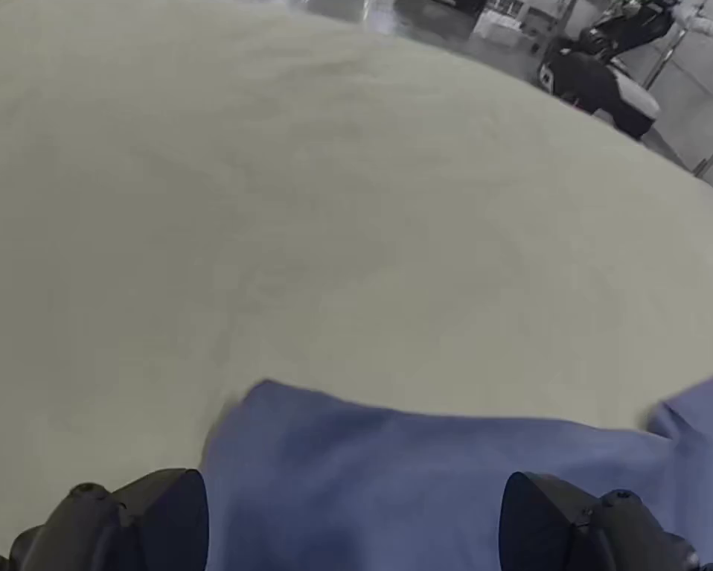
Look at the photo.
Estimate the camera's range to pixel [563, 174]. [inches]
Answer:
15 inches
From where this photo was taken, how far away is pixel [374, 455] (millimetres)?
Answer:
153 millimetres
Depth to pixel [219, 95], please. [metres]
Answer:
0.29 metres
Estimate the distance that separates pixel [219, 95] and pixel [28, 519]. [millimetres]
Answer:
296 millimetres
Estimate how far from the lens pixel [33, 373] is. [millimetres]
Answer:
132 millimetres
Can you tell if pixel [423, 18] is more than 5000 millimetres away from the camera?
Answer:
No
